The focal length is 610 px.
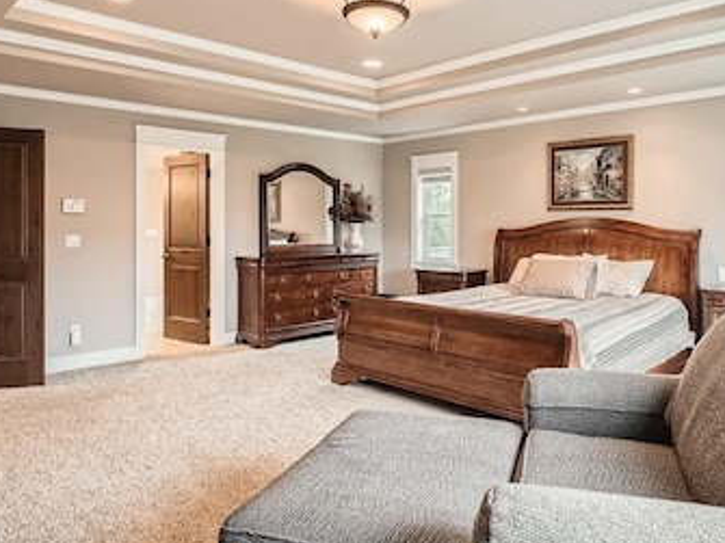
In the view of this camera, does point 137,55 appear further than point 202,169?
No

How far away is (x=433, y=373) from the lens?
4.18 metres

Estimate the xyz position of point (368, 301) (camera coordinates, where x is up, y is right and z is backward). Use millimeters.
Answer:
(-221, 69, -4674)

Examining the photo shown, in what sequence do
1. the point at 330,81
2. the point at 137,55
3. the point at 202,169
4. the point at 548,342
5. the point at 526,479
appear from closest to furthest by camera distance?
the point at 526,479 → the point at 548,342 → the point at 137,55 → the point at 330,81 → the point at 202,169

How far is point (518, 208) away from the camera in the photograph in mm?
6217

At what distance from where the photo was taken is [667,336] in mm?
4374

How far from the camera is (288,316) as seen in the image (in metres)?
6.48

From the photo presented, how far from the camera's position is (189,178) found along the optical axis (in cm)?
669

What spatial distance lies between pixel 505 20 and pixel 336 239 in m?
3.85

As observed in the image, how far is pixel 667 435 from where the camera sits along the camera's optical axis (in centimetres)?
217

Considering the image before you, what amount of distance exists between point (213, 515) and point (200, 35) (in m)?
3.25

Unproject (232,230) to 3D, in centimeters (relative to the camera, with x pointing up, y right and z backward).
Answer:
(45, -133, -654)

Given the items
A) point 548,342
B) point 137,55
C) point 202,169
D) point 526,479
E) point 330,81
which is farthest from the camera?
point 202,169

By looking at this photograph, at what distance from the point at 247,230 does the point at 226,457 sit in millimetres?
3635

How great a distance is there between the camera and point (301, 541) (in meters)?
1.58

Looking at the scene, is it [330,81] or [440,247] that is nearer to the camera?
[330,81]

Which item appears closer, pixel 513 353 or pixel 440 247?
pixel 513 353

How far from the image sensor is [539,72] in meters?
4.71

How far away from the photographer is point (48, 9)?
3912mm

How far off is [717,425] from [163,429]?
124 inches

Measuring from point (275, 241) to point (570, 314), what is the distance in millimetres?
3762

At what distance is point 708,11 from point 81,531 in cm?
425

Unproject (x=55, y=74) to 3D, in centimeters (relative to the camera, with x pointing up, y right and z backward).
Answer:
(147, -224, -466)
